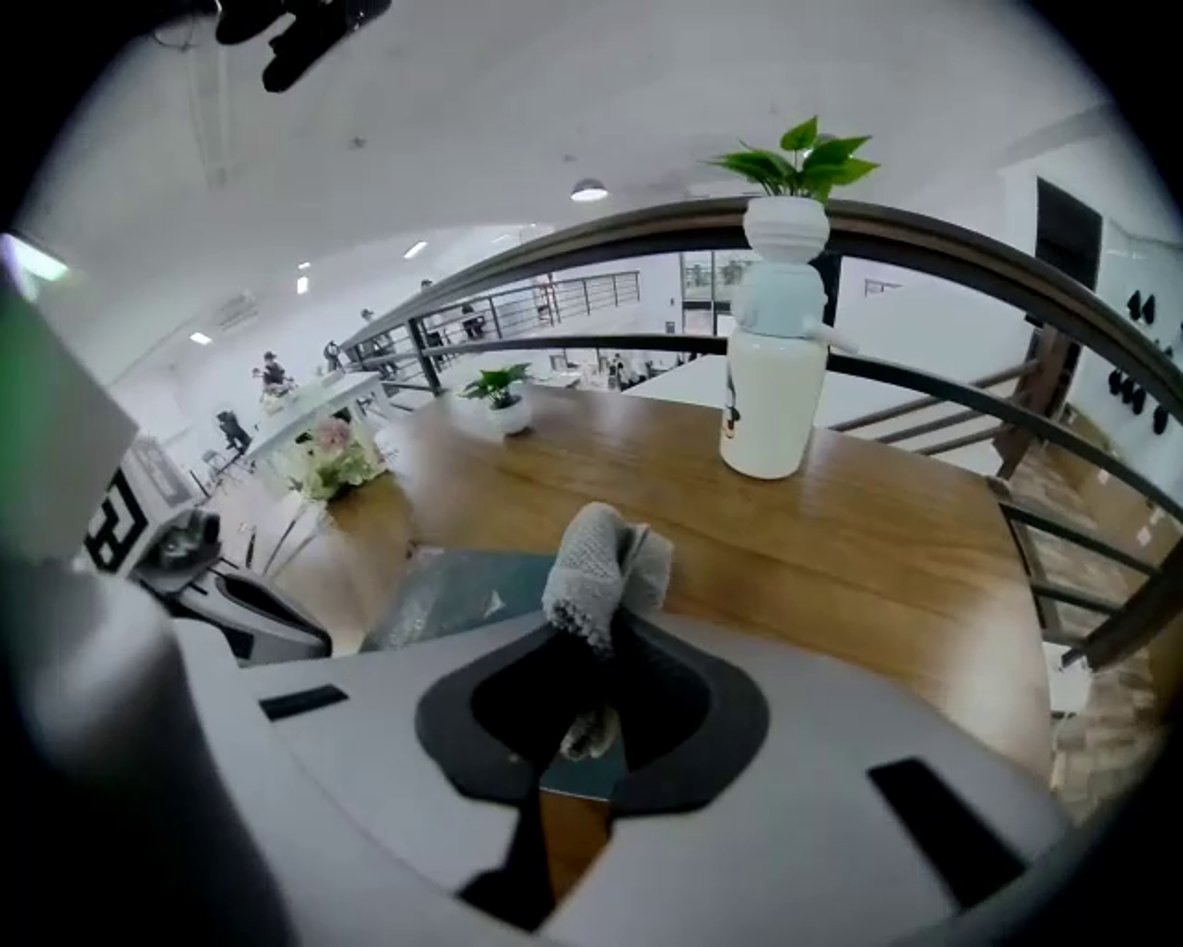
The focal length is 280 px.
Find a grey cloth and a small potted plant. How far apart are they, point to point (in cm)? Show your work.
Grey cloth: pixel (610, 563), depth: about 10.3 cm
Small potted plant: pixel (507, 405), depth: about 38.2 cm
Gap in the image plane: about 18.2 cm
Depth gap = 38.2 - 10.3 = 27.9 cm
Distance = sqrt(gap in the image plane^2 + depth gap^2) = sqrt(18.2^2 + 27.9^2) = 33.3 cm
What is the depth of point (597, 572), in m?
0.10
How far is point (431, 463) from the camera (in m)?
0.37
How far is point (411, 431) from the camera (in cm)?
48.0
